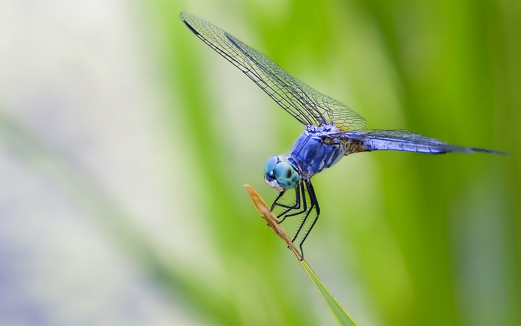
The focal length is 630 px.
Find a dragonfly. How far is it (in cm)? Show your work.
Pixel: (318, 130)
Opposite edges: (180, 15), (505, 153)
Apparent span = √((505 - 180)² + (153 - 15)²) = 353 px
Physical span ≈ 5.9 cm
Distance from the camera = focal length · physical span / apparent span = 630 · 5.9 / 353 = 10.5 cm
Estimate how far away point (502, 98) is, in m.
0.11
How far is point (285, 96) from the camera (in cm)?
10.9
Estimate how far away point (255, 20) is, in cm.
11.8
